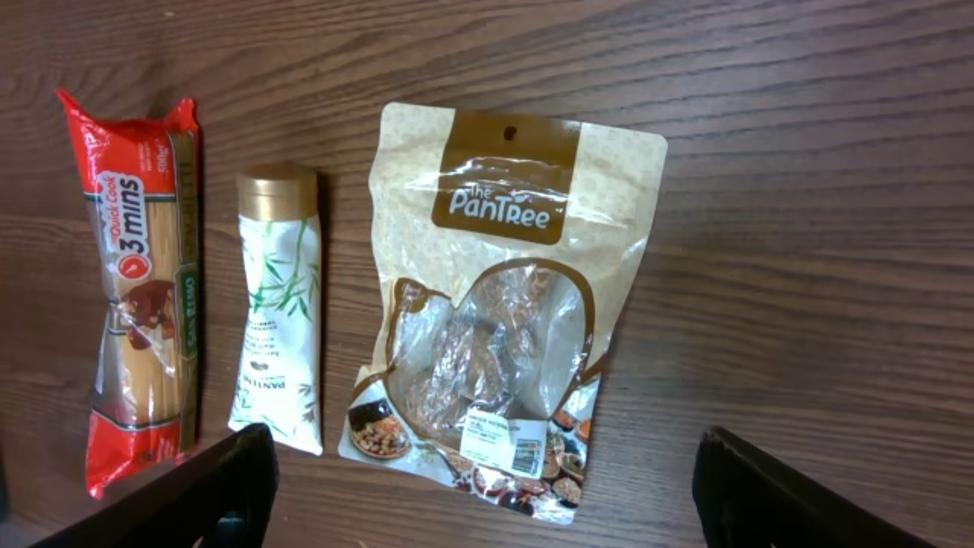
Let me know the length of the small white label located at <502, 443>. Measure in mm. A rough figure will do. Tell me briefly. Best guess, 48 mm.
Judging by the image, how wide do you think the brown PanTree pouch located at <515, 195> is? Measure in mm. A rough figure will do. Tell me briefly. I'd put it at 140 mm.
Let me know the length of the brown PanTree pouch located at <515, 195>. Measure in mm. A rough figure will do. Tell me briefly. Estimated 225 mm.
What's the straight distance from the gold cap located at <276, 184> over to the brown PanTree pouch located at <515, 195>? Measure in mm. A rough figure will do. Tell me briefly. Close to 143 mm.
